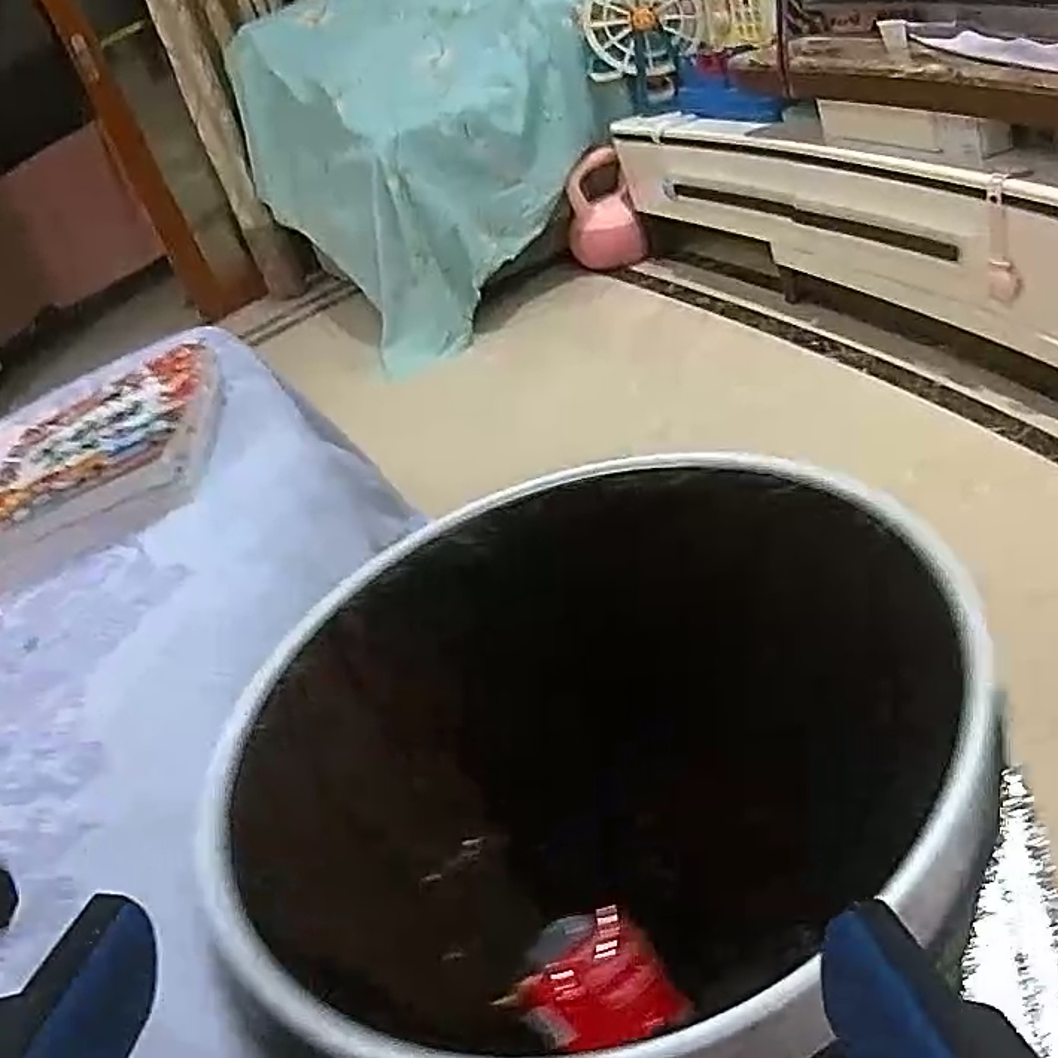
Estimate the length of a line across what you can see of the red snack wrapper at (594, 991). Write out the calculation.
Real size: about 4.8 cm
Edges: (540, 1028), (655, 950)
Apparent size = sqrt((655 - 540)^2 + (1028 - 950)^2) = 139 px
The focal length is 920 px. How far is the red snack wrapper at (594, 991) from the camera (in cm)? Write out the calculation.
Distance = focal length * real size / apparent size = 920 * 4.8 / 139 = 31.8 cm
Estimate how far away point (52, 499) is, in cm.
45.9
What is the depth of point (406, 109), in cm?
166.9
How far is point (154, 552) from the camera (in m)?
0.423
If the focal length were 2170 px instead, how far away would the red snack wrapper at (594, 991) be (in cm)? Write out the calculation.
Distance = focal length * real size / apparent size = 2170 * 4.8 / 139 = 74.9 cm
